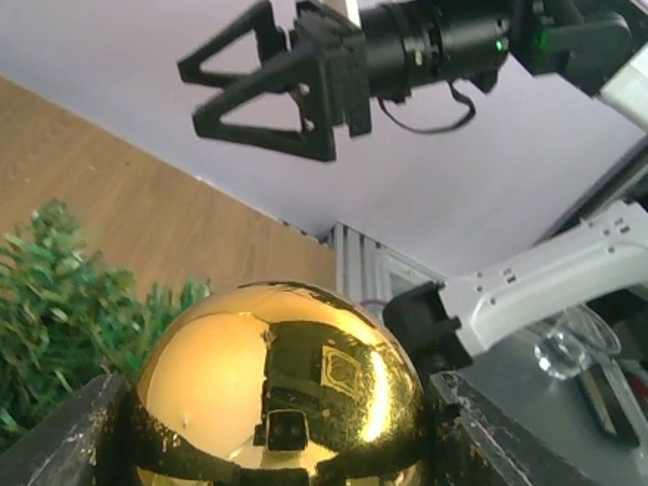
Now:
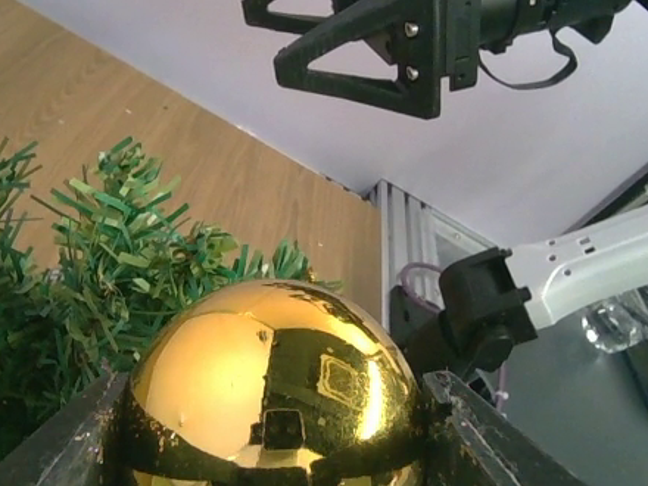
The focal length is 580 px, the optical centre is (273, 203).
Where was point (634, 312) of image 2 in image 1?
[584, 339]
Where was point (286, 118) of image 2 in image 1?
[244, 168]
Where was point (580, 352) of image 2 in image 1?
[534, 380]
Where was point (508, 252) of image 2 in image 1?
[442, 285]
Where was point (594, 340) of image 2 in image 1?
[547, 368]
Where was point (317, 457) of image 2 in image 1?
moved
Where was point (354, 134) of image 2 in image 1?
[308, 181]
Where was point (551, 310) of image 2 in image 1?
[481, 337]
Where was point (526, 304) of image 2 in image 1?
[457, 332]
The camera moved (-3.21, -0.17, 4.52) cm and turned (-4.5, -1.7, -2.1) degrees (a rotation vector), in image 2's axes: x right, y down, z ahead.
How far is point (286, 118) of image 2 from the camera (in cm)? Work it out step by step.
Match in image 1: (244, 168)
Lens distortion: small
Without the rotation = (244, 168) rotated by (4.5, 1.7, 2.1) degrees = (263, 121)
Disparity in x = 263 - 286 = -23 px
Pixels from centre = 263 - 273 = -10 px
Depth = (focal length * move right - pixels from centre * move ahead) / disparity = (580 * (-3.21) - (-10) * 4.52) / (-23) = (-1861.8 - (-45.2)) / (-23) = -1816.6 / (-23) = 79.0 cm
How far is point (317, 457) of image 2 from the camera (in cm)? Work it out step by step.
Match in image 1: it moved, so can't triangulate
Estimated depth ~ 7.5 cm
